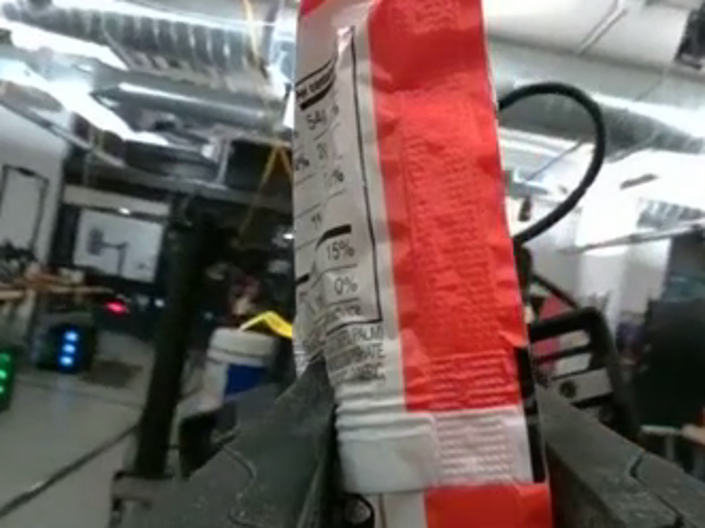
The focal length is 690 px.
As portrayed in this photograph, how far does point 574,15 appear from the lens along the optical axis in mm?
3908

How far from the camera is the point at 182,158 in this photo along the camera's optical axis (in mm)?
5749

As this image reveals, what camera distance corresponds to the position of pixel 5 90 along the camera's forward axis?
5337 millimetres

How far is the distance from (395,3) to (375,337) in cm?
4.5

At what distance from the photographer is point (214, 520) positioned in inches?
2.36

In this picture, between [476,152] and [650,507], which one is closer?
[650,507]

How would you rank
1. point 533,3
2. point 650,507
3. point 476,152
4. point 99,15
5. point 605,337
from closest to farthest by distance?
point 650,507 → point 476,152 → point 605,337 → point 533,3 → point 99,15

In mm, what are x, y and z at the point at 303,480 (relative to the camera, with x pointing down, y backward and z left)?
(22, -69, 5)

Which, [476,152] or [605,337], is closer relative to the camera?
[476,152]

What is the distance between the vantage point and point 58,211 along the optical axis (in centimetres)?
551.7

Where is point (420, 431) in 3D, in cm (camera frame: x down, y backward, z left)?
(2.0, -8.1, -0.8)

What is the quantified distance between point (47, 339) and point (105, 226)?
1012mm

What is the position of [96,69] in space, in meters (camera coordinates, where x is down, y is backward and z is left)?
(-1.514, -5.386, 1.990)

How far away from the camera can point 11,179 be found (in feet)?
17.57

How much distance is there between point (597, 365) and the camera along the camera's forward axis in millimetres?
250

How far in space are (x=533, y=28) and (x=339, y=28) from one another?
436.8 centimetres

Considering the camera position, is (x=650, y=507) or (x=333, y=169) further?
(x=333, y=169)

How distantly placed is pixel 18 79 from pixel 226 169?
5.602 feet

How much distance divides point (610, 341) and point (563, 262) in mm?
5418

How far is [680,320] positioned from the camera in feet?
15.42

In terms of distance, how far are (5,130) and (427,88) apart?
6020 mm

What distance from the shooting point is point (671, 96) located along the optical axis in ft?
13.56

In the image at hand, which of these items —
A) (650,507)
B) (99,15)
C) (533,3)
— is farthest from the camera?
(99,15)
